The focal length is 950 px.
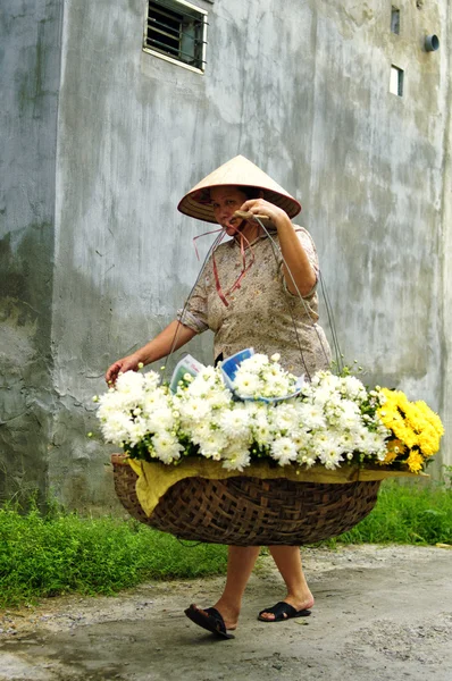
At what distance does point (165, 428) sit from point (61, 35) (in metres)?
3.29

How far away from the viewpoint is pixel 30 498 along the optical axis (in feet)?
17.4

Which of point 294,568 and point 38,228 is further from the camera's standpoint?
point 38,228

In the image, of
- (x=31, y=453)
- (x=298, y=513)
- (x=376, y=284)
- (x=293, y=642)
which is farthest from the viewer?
(x=376, y=284)

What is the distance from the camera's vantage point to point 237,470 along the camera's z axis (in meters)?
2.92

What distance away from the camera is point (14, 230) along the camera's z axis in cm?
553

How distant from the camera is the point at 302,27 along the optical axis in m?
7.30

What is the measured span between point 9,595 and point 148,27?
3596mm

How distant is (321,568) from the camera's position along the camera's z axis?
558 cm

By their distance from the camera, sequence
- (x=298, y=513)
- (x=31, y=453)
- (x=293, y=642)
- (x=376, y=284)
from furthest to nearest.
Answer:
(x=376, y=284), (x=31, y=453), (x=293, y=642), (x=298, y=513)

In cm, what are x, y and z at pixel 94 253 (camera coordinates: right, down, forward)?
(-77, -51, 562)

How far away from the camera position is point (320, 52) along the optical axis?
7.50 metres

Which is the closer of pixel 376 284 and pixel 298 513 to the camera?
pixel 298 513

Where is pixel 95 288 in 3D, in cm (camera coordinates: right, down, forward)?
(-77, -30, 562)

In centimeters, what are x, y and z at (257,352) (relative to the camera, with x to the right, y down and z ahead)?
(12, 5, 372)

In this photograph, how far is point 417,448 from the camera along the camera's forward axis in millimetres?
3174

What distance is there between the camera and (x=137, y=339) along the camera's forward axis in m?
5.89

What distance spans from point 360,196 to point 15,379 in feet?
12.3

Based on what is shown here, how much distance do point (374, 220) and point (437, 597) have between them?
157 inches

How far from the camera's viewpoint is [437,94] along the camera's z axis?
9211 millimetres

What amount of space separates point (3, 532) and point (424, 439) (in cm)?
246

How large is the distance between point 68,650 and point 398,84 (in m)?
6.45
